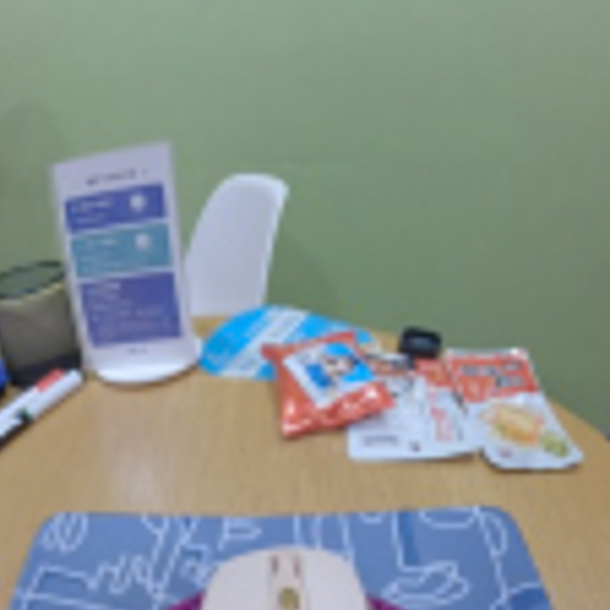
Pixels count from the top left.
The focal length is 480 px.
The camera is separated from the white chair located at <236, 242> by 33.3 in.
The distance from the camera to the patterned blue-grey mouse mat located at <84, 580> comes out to 8.1 in.
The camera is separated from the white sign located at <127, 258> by 14.6 in.
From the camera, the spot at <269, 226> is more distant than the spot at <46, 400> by 16.4 in.
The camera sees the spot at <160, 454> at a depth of 12.3 in.
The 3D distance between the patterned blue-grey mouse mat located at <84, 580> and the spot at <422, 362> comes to 13.2 in.
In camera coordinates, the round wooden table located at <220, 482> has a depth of 11.4 in.
